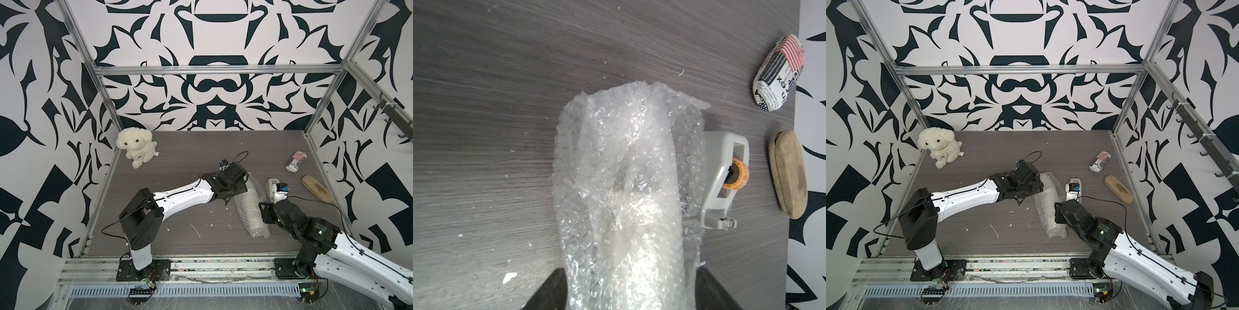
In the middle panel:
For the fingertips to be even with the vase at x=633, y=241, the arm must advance 4 cm.
